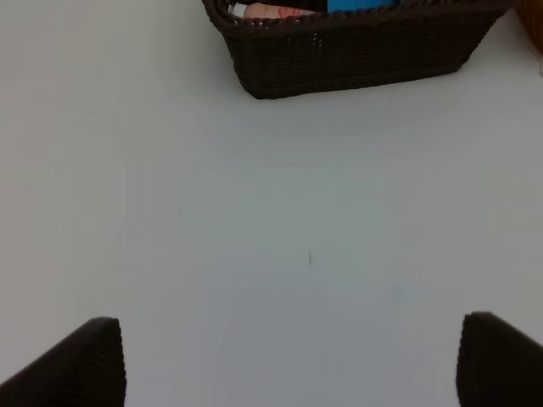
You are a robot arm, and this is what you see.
Question: is the dark brown basket at x=355, y=59 more right than the gripper fingers
Write 1 for yes and 0 for no.
Answer: 1

Question: how much further does the gripper need to advance to be level with the dark brown basket at x=355, y=59
No need to be exact.
Answer: 283 mm

Question: Given the wrist camera frame, should the end effector be moved up or down to point directly at the dark brown basket at x=355, y=59?
Answer: up

